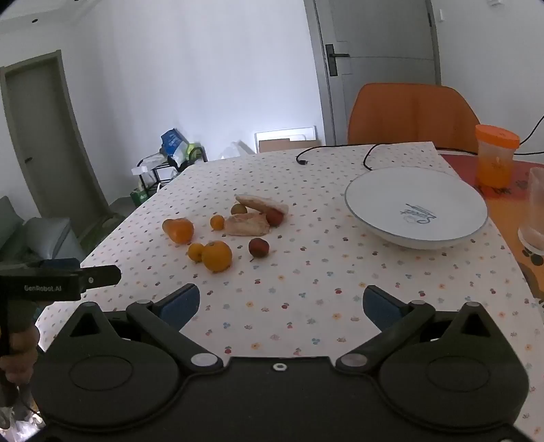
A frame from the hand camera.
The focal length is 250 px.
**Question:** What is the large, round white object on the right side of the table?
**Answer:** A plate or shallow bowl

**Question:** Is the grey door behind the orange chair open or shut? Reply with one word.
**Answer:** Shut

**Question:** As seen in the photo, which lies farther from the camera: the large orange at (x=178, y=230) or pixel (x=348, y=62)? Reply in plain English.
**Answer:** Measured from the camera, the farther of the large orange at (x=178, y=230) and pixel (x=348, y=62) is pixel (x=348, y=62).

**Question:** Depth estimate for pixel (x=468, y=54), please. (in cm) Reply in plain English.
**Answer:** Pixel (x=468, y=54) is at a depth of 83.3cm.

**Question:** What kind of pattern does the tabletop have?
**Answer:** The white tabletop is covered in small dark speckles.

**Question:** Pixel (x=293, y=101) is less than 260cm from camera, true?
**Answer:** yes

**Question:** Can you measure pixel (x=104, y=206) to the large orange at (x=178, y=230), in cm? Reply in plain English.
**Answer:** In the real scene, pixel (x=104, y=206) and the large orange at (x=178, y=230) are separated by 268.9cm, point to point.

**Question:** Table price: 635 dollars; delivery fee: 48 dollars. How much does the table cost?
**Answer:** The table costs 635 dollars.

